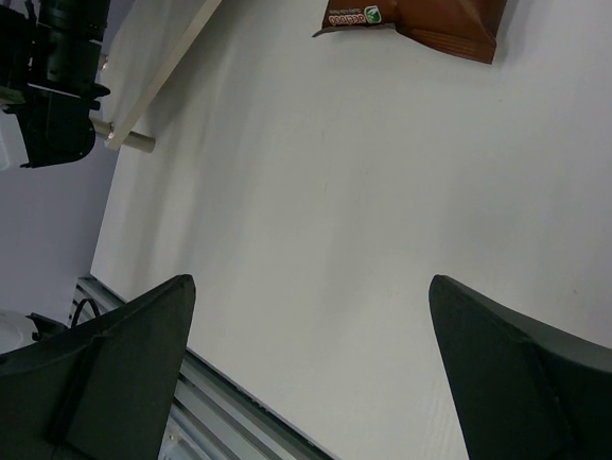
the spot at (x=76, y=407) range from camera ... 3.1 inches.
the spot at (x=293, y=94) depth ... 17.2 inches.
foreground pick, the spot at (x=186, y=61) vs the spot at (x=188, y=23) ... The spot at (x=188, y=23).
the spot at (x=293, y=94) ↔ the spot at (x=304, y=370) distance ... 10.9 inches.
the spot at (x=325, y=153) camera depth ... 15.4 inches.
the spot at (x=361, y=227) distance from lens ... 13.6 inches.
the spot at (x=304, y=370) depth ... 14.3 inches.
